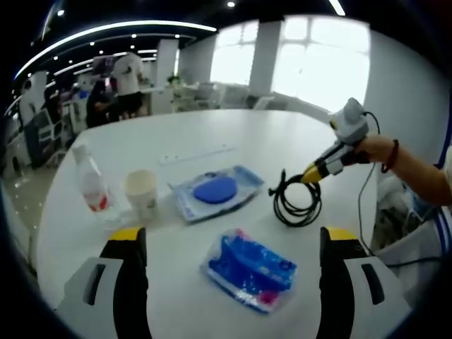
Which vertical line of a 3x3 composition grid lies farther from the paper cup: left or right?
Right.

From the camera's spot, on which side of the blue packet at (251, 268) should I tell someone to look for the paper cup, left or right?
Left.

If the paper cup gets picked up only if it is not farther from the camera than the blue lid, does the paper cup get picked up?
Yes.

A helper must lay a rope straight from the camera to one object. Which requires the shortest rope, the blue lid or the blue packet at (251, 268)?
The blue packet.

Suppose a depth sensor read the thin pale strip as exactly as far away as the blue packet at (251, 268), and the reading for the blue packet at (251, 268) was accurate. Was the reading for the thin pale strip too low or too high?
Too low.

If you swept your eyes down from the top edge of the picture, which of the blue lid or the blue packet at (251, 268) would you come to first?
The blue lid.

